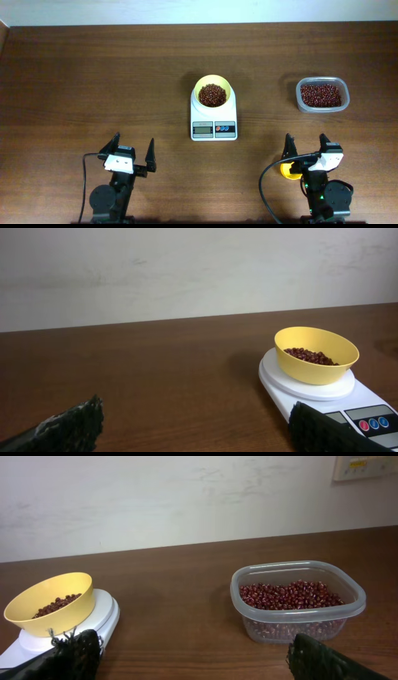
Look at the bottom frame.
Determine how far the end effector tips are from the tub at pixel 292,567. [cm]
approx. 27.7 cm

